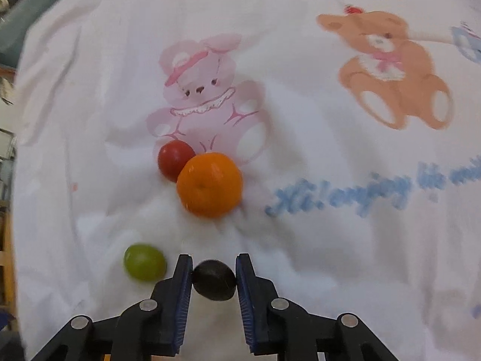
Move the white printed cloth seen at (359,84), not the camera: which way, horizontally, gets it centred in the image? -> left
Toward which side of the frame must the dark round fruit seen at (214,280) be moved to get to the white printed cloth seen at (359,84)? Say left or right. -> right
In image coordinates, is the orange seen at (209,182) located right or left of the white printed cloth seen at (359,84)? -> left
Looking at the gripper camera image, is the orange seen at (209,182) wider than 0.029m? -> yep
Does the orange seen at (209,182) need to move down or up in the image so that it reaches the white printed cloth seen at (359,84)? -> up
